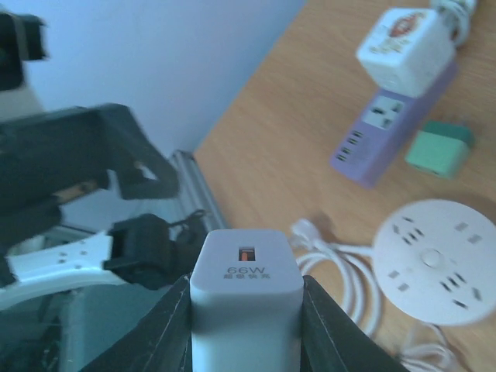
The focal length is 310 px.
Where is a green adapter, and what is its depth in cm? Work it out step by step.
Location: (442, 146)
Endpoints: (428, 172), (453, 124)
Span in pixels = sqrt((453 - 428)^2 + (172 - 124)^2) = 54 px
Actual span ≈ 4.8 cm
Depth = focal length * actual span / span in pixels = 310 * 4.8 / 54 = 27.6 cm
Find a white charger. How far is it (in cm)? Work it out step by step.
Location: (246, 279)
Endpoints: (191, 300), (302, 300)
Span in pixels = 302 - 191 = 111 px
Actual span ≈ 2.6 cm
Depth = focal length * actual span / span in pixels = 310 * 2.6 / 111 = 7.3 cm
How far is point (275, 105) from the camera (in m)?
0.510
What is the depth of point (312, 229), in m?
0.339
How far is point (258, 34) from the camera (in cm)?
60.8
